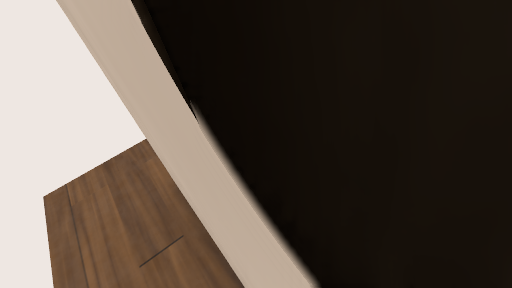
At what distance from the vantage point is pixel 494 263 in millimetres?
161

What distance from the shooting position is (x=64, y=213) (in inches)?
35.84

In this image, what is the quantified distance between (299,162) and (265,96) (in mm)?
83

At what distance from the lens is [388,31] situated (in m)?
0.137

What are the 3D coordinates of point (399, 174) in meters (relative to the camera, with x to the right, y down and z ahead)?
(0.097, 0.021, 0.187)

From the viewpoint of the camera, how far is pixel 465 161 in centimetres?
14.1

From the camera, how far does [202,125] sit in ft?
2.131

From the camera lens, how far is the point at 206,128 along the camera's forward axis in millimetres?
630

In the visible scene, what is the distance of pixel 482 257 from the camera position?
0.166m

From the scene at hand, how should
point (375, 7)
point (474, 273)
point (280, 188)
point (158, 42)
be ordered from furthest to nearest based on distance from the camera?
1. point (158, 42)
2. point (280, 188)
3. point (474, 273)
4. point (375, 7)

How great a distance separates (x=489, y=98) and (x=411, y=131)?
0.148 feet

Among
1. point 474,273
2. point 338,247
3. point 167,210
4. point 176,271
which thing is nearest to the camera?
point 474,273

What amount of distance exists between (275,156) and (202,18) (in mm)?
187

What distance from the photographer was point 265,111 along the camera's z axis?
311mm

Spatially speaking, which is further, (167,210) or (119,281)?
(167,210)

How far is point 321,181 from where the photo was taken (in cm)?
29.0

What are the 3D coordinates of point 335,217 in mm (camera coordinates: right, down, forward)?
(89, 82, 311)

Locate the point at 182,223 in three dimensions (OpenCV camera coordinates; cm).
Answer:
(-21.0, 22.7, 79.3)

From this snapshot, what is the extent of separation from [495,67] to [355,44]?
0.067 meters

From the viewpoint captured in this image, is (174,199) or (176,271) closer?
(176,271)

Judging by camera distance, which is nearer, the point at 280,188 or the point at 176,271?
the point at 280,188

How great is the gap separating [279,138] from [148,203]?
68.8cm

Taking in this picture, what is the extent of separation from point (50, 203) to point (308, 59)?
3.596 feet
